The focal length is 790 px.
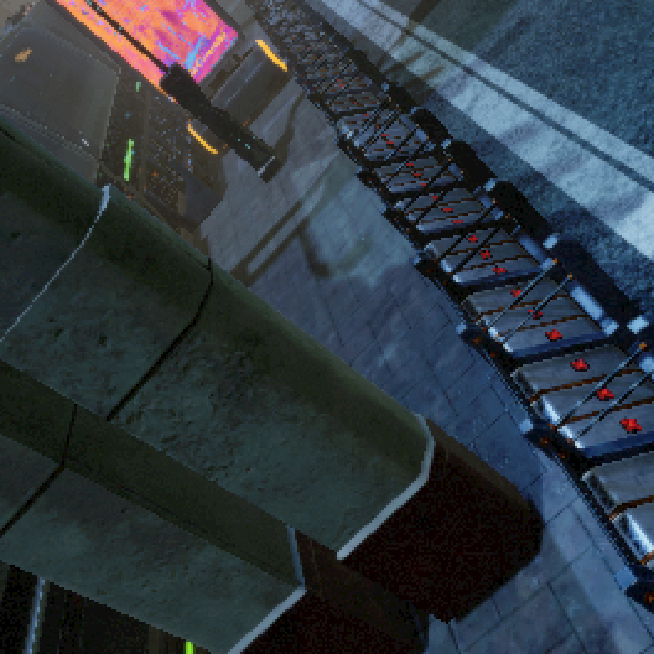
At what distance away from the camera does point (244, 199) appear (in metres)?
16.0

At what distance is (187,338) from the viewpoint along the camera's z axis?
4.19 meters

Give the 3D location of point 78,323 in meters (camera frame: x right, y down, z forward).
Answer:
(-1.22, 0.00, 4.06)

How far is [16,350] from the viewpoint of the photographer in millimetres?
4070

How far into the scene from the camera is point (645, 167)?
7.11 metres

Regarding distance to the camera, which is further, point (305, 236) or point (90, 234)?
point (305, 236)

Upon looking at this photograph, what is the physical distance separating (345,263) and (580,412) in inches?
237

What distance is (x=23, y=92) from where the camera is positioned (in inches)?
735

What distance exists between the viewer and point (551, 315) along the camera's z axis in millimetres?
6137

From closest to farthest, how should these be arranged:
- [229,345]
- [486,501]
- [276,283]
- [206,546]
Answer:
[229,345], [206,546], [486,501], [276,283]

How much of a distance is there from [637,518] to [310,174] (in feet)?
34.6

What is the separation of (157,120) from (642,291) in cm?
2040

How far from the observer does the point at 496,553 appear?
5271 mm

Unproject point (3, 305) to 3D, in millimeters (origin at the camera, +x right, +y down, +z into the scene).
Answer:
(-1548, -82, 4006)

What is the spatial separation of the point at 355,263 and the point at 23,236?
686cm

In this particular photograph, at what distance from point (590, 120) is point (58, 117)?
19.4 metres

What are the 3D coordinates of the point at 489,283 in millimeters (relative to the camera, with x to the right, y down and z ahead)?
(1386, -345, 6642)

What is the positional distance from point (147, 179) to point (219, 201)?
2.55 meters

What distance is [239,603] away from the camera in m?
5.12

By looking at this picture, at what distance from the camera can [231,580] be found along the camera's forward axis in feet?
16.5

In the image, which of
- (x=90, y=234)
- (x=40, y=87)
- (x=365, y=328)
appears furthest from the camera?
(x=40, y=87)

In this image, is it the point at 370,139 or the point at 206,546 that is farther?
the point at 370,139

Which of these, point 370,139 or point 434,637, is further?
point 370,139
